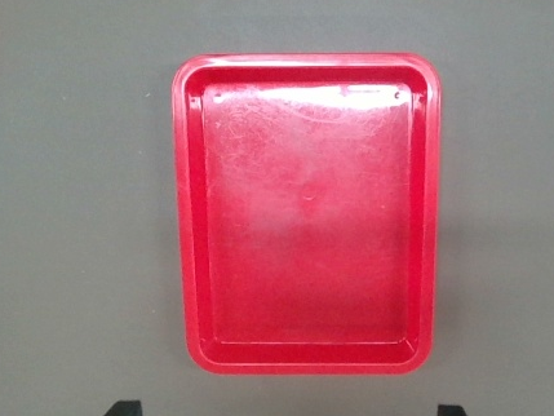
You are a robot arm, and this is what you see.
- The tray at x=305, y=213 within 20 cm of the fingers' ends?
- no
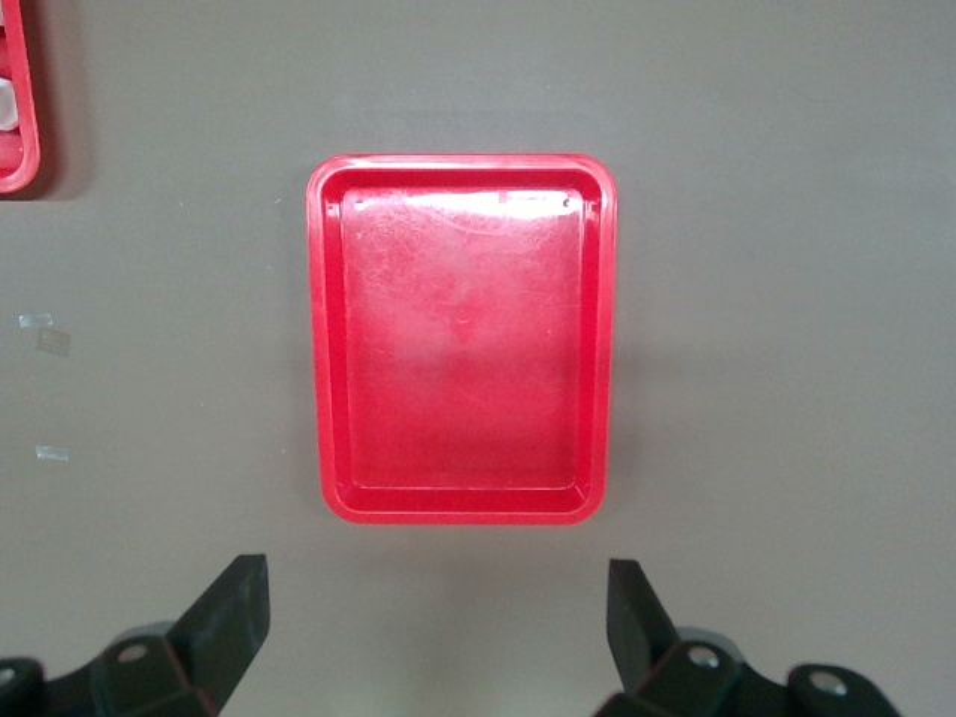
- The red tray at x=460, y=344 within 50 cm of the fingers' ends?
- yes
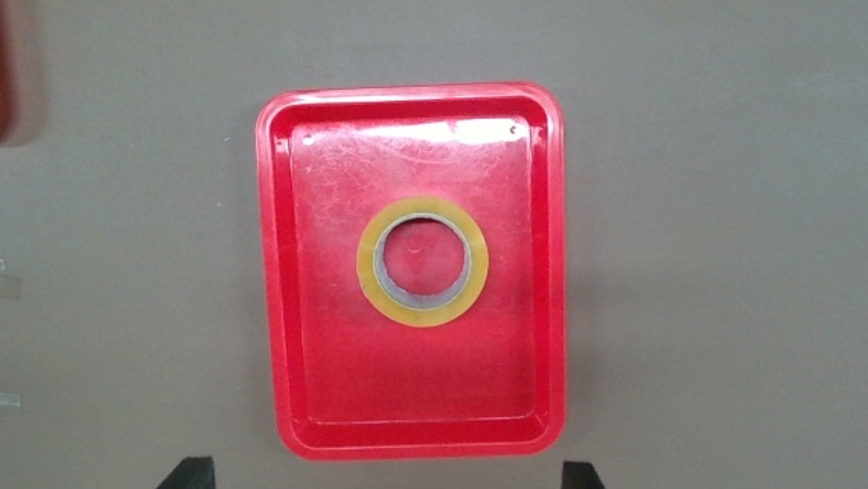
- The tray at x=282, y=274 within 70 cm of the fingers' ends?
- yes
